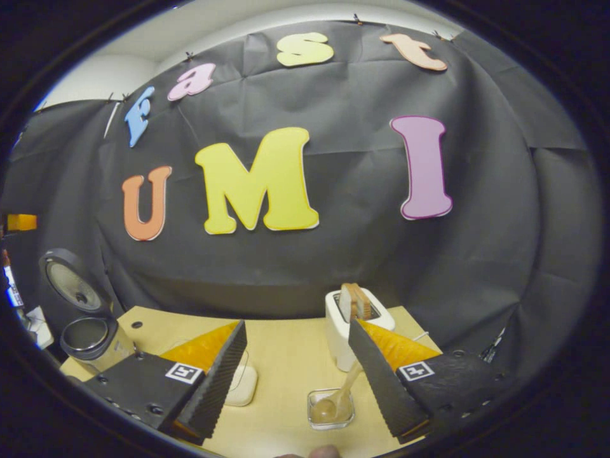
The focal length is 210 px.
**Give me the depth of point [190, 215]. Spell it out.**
Sixty-two centimetres.

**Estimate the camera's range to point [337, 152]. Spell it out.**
Fifty-one centimetres.

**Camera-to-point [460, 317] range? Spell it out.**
Fifty-three centimetres.

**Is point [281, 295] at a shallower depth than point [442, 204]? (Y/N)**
N.

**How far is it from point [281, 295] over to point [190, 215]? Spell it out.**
Forty-two centimetres.

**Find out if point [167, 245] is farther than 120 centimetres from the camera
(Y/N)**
N.

